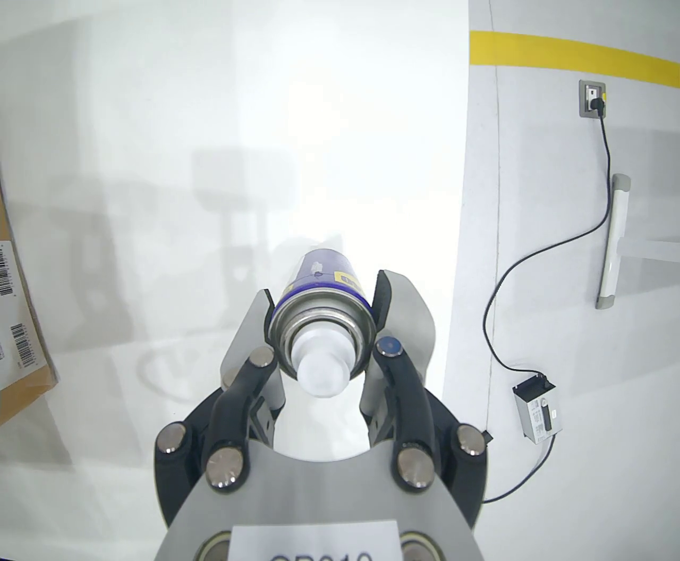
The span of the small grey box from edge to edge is 15.2 cm.
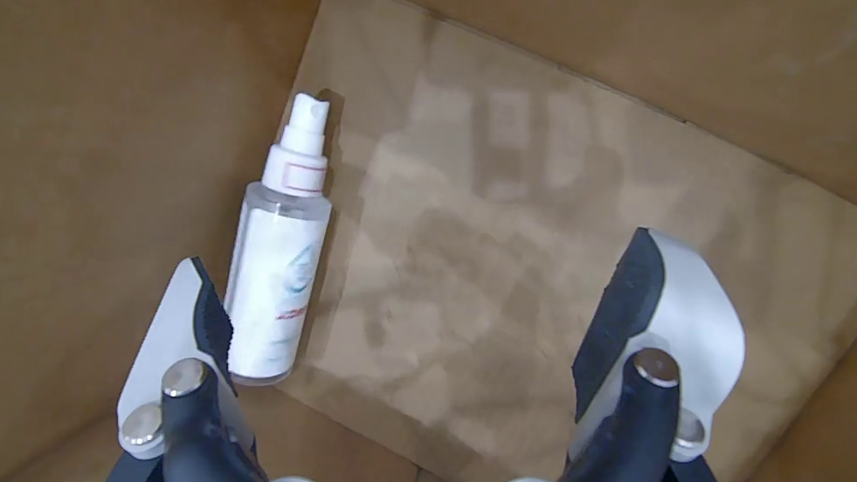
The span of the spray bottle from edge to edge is 4.1 cm.
